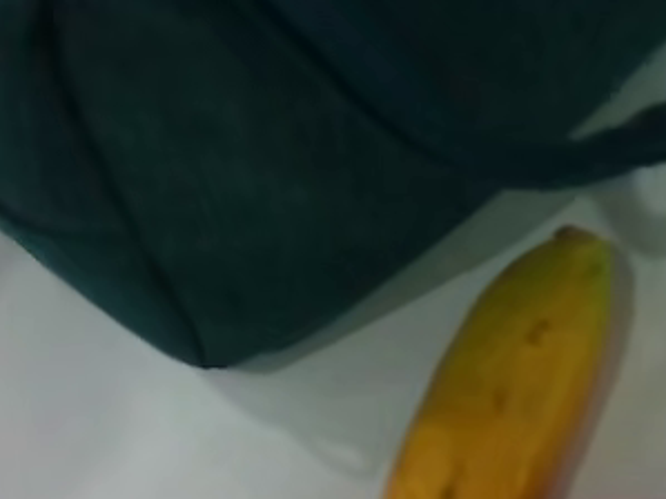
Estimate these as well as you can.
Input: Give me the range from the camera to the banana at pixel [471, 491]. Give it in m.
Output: 0.321
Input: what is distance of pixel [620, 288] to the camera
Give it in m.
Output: 0.366
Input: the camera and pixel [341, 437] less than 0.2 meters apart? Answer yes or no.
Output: No.
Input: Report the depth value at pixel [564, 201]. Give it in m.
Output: 0.383
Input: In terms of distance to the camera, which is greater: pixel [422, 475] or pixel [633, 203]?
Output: pixel [633, 203]
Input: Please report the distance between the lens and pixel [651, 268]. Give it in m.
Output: 0.368
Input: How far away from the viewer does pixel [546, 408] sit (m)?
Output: 0.329
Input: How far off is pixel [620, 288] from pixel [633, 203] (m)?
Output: 0.027
